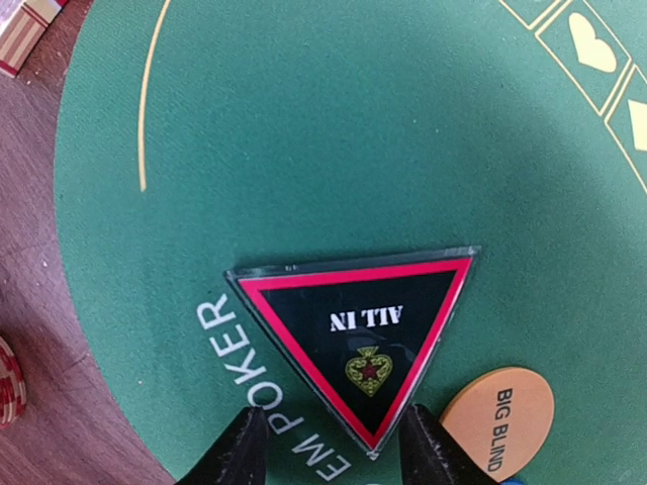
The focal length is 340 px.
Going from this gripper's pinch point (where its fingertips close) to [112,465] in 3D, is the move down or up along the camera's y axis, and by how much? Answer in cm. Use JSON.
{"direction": "down", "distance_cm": 2.9}

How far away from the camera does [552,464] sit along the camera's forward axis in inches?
3.95

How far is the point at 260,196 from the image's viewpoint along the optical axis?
9.3 cm

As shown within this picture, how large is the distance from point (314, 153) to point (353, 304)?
43mm

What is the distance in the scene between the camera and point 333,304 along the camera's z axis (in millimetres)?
86

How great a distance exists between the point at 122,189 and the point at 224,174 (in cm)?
3.3

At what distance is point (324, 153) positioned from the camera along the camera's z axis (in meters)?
0.09

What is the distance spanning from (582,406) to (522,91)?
12.5cm

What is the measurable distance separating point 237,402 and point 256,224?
0.05 meters

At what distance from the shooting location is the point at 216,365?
9.2 cm

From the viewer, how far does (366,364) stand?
0.09m

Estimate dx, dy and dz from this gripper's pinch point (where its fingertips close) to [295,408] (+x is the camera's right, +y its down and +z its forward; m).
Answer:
(-0.011, -0.005, 0.001)

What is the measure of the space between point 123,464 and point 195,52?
0.474 ft

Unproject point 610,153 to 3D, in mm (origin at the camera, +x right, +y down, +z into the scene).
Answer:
(114, -35, 103)

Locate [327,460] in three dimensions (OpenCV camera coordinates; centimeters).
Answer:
(0.0, 7.0, 9.4)

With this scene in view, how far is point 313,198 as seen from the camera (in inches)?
3.70

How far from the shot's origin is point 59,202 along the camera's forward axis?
0.290 ft

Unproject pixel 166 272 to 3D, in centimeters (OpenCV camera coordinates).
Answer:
(-4.7, 0.9, 9.1)

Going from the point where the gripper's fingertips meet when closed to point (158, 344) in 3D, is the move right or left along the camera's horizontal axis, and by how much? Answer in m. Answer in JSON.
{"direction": "left", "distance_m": 0.052}

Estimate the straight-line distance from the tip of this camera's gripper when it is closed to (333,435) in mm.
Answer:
6

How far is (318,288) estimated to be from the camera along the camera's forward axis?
0.280 ft

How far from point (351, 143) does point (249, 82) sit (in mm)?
36
